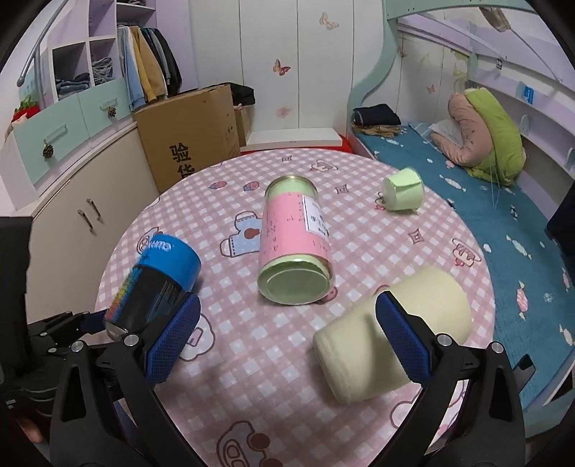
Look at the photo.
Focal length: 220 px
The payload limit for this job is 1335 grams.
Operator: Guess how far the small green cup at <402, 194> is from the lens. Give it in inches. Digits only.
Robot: 10.7
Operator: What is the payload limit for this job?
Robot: 1335 grams
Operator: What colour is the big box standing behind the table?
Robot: The box is brown.
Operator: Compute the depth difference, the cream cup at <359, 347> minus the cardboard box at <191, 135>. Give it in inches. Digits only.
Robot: -31.0
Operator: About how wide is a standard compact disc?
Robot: About 12 centimetres
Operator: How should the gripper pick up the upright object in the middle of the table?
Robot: Grip it gently around its sides and lift it straight up so it doesn't tip over.
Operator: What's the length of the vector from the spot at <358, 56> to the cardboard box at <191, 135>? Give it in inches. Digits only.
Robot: 51.3
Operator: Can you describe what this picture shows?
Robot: A black gripper reaches over a table with a butterfly-patterned cloth holding several rounded, cylinder-like objects, with cupboards, a box and a bed behind it.
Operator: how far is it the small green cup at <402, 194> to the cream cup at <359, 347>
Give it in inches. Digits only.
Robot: 9.1
